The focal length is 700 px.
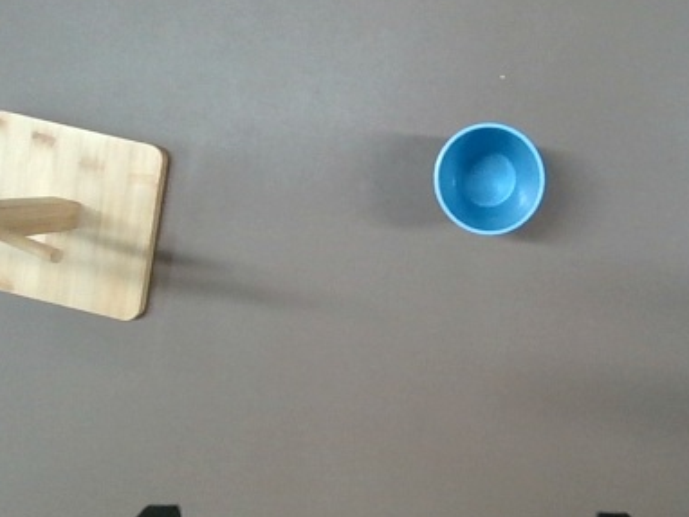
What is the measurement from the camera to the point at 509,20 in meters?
0.575

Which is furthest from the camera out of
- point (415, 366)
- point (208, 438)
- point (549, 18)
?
point (208, 438)

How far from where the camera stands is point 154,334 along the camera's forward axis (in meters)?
0.664

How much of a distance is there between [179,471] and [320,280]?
0.758 ft

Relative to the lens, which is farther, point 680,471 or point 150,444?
point 150,444

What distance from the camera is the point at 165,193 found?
2.121ft

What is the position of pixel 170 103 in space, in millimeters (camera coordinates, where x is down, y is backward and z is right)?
(-134, -636, -149)

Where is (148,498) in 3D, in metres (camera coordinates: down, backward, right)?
(0.230, -0.685, -0.185)

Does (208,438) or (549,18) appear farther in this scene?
(208,438)

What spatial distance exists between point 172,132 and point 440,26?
0.821 ft

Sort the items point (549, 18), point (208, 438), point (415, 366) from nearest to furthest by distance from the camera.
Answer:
point (549, 18) → point (415, 366) → point (208, 438)

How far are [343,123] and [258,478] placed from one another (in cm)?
33.6

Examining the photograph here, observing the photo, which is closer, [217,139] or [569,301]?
[569,301]

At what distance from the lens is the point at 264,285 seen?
0.640 meters

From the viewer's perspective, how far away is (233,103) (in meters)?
0.626

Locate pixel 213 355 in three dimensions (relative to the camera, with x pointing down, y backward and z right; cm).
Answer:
(9.0, -65.6, -11.8)

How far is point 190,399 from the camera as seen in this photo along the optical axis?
665 mm

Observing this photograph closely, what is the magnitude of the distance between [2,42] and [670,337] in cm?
63.9

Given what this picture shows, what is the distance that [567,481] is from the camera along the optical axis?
0.609 metres

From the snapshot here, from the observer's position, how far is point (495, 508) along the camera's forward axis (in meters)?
0.625

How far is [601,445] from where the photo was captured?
23.62 inches

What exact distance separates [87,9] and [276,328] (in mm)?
320

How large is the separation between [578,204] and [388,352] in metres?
0.211
